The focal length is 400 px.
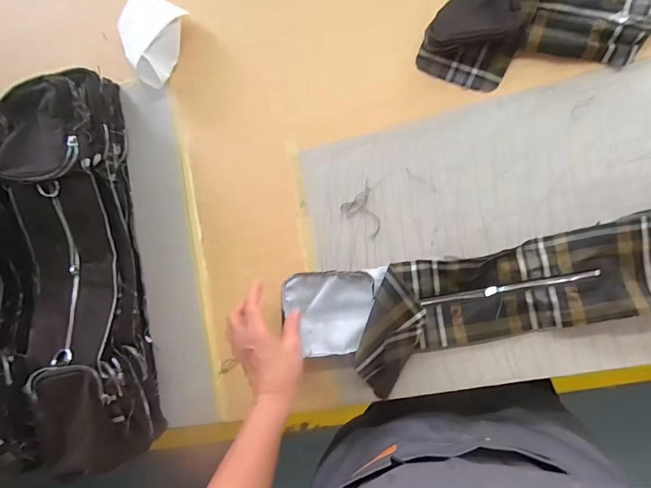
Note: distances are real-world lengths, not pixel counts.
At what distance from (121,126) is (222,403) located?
0.441m

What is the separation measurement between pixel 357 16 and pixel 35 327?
598 mm

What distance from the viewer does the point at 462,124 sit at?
20.73 inches

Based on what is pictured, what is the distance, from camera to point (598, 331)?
1.510 feet

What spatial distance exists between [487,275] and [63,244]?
561 millimetres

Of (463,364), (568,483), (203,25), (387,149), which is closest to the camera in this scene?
(568,483)

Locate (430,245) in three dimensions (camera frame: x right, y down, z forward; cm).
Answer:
(14.0, 0.3, 52.5)

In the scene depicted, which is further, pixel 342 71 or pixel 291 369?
pixel 342 71

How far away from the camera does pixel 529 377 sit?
0.486 metres

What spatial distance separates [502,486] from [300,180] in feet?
1.437

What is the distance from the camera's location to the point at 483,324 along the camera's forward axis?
49.3 centimetres

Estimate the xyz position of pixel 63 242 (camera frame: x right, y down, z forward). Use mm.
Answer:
(-351, 0, 553)

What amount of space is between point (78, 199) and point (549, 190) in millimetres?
618

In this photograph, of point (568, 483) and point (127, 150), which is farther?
point (127, 150)

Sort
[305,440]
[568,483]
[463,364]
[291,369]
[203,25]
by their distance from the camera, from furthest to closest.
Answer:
[305,440]
[203,25]
[463,364]
[291,369]
[568,483]

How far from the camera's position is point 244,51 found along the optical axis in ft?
1.970

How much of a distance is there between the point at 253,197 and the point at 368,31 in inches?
11.06

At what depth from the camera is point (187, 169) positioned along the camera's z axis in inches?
24.41

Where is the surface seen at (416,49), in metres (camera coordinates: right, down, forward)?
(0.124, -0.261, 0.550)

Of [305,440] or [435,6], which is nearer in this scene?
[435,6]

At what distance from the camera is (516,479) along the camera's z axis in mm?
239

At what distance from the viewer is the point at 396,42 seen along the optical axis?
0.558m

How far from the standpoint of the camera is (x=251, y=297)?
50.3cm
